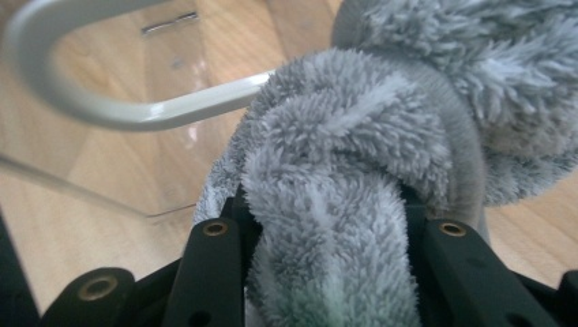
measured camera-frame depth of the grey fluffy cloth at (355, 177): 7.4 cm.
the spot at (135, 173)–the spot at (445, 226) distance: 17.7 cm.
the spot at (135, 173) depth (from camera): 18.7 cm.
